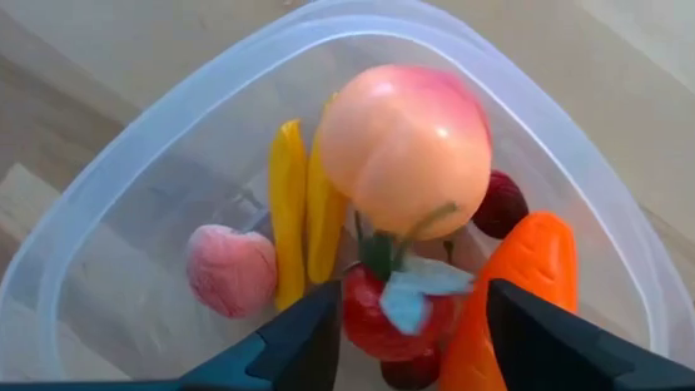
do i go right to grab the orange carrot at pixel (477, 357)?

yes

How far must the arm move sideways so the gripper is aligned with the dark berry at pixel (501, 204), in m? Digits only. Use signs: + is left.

-0.03

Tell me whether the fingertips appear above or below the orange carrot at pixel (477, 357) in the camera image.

above

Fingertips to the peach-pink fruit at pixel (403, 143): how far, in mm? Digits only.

41

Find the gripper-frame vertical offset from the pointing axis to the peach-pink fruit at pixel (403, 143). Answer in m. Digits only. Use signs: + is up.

0.04

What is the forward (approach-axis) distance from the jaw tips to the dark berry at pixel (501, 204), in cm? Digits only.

4

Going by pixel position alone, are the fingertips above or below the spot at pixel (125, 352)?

above

